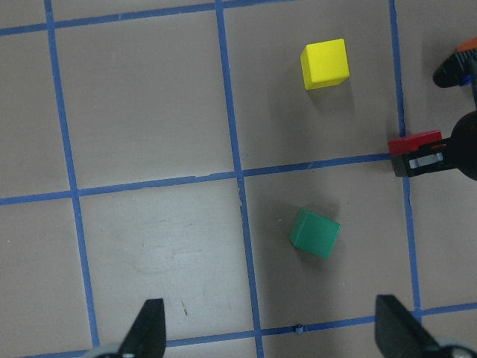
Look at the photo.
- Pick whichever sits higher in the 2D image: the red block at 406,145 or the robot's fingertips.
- In the 2D image, the red block at 406,145 appears higher than the robot's fingertips.
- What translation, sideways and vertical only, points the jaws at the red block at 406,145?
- 19.8 cm to the right and 7.0 cm up, roughly.
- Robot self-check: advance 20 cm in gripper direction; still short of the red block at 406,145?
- yes
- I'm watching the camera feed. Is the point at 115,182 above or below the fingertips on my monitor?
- The point at 115,182 appears above the fingertips in the camera image.
